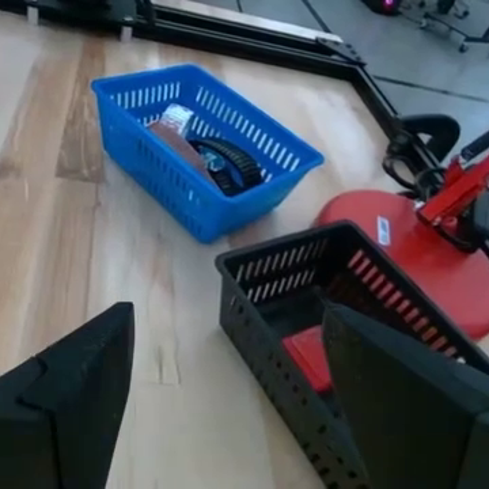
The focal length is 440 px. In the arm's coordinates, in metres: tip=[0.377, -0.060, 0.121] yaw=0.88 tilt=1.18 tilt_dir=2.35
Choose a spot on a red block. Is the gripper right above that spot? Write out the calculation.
Red block: at (310, 356)
Spot straight below the gripper: below the picture
Error right in the picture ≈ 0.088 m
Error up in the picture ≈ 0.073 m
Picture right, in the arm's axes = (cos(yaw), sin(yaw)) = (cos(0.88), sin(0.88)) = (0.637, 0.771)
Picture up, in the arm's axes = (-sin(yaw), cos(yaw)) = (-0.771, 0.637)
Move = error right × picture right + error up × picture up = 0.088 × (0.637, 0.771) + 0.073 × (-0.771, 0.637) = (0.000, 0.114) m
New position = tip + move = (0.377, -0.060) + (0.000, 0.114) = (0.377, 0.054) m
Length of the move = √(0.000² + 0.114²) = 0.114 m
Lined up (within 0.02 m)? 0.114 ≥ 0.02, so no
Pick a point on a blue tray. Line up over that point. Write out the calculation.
Blue tray: at (160, 165)
Spot straight below the gripper: below the picture
Error right in the picture ≈ -0.011 m
Error up in the picture ≈ 0.195 m
Picture right, in the arm's axes = (cos(yaw), sin(yaw)) = (cos(0.88), sin(0.88)) = (0.637, 0.771)
Picture up, in the arm's axes = (-sin(yaw), cos(yaw)) = (-0.771, 0.637)
Move = error right × picture right + error up × picture up = -0.011 × (0.637, 0.771) + 0.195 × (-0.771, 0.637) = (-0.157, 0.116) m
New position = tip + move = (0.377, -0.060) + (-0.157, 0.116) = (0.220, 0.056) m
Length of the move = √((-0.157)² + 0.116²) = 0.195 m
Lined up to begin with (within 0.02 m)? 0.195 ≥ 0.02, so no
